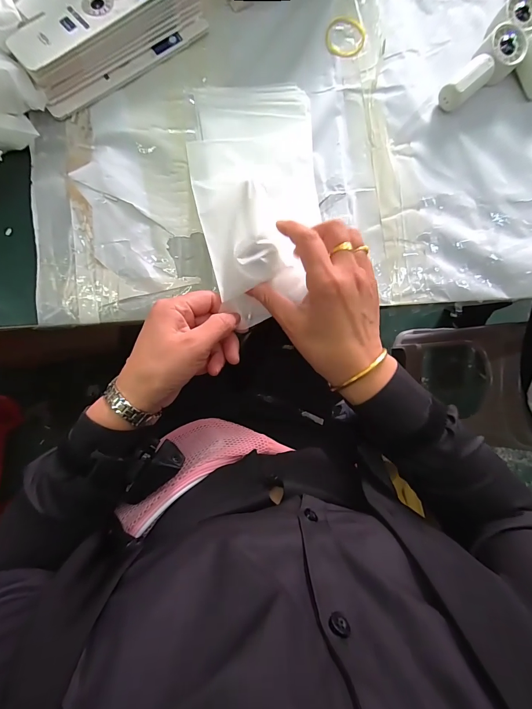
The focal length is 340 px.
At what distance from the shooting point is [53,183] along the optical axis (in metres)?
0.344

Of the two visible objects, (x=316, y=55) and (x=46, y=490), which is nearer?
(x=46, y=490)

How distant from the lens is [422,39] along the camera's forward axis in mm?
406

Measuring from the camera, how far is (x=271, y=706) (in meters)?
0.125

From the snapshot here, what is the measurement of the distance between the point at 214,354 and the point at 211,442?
0.106 meters

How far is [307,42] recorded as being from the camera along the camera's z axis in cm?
38.9

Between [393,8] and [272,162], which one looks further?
[393,8]

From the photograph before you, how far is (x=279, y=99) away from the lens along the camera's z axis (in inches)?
14.88

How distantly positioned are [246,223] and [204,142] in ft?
0.382

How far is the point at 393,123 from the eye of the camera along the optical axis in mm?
393

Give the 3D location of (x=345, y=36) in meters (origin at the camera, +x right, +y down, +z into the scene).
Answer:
(0.093, -0.374, 0.394)

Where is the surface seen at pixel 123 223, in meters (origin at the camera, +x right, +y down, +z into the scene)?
(-0.147, -0.135, 0.348)

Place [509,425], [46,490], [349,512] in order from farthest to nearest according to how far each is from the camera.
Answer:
1. [509,425]
2. [46,490]
3. [349,512]

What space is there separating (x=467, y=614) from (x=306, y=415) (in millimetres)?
315

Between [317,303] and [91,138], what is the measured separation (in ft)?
0.983

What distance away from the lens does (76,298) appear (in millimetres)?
340

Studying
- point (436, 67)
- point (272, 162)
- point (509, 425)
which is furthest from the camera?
point (509, 425)

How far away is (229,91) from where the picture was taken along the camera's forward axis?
374mm

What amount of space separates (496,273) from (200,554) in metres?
0.425

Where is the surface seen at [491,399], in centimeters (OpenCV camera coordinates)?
(51.5, 10.4, 76.6)

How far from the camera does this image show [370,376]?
29.1cm

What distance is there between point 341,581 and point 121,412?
0.198 meters
